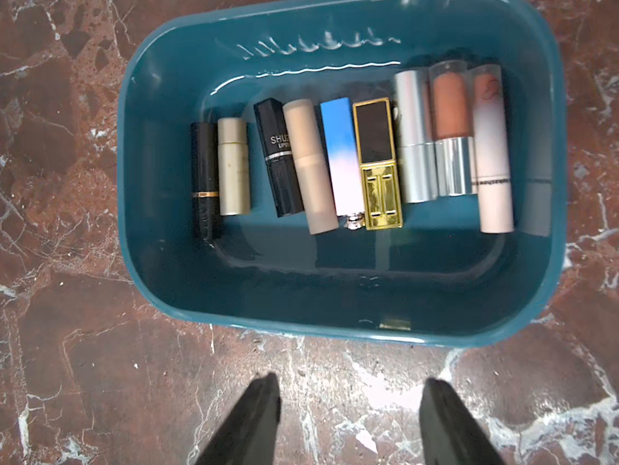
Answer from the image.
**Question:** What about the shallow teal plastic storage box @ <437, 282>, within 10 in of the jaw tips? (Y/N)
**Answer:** Y.

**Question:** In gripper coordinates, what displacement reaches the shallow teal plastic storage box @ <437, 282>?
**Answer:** 2.2 in right, 2.8 in down and 4.8 in forward.

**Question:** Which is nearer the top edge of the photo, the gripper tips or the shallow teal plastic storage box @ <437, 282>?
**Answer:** The shallow teal plastic storage box @ <437, 282>.

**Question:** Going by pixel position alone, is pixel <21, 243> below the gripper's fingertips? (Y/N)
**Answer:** N.

